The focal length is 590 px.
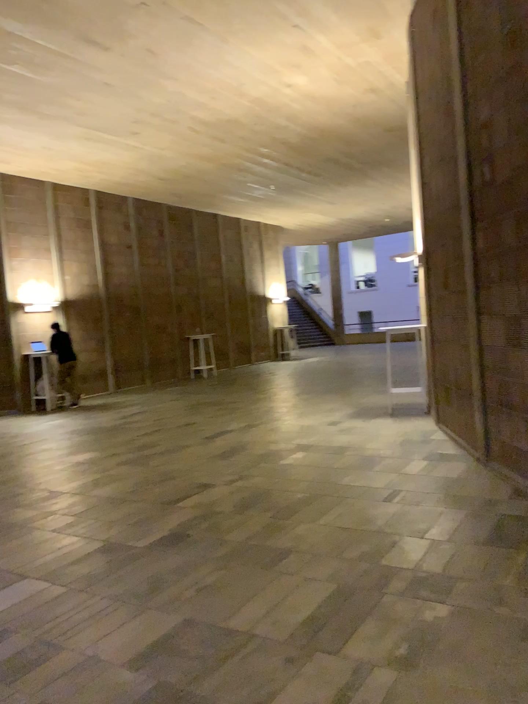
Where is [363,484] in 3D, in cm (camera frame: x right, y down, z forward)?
(82, 115, 482)

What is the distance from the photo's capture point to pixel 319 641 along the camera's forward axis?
2.58m

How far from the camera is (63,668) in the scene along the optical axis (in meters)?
2.53

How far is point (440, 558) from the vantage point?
3301 mm

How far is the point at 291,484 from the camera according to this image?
4.98m

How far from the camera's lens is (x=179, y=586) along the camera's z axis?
3244mm

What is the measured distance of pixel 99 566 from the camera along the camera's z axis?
3584mm

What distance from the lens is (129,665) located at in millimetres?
2516

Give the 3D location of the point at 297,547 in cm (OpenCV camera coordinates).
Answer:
(21, 126, 363)

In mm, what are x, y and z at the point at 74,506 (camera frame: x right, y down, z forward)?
(-1547, 1327, 4809)

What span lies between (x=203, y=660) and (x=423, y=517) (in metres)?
1.99

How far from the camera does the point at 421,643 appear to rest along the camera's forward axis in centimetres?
249

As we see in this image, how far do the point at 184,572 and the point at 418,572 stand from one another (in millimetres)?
1324

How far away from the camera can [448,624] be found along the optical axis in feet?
8.60
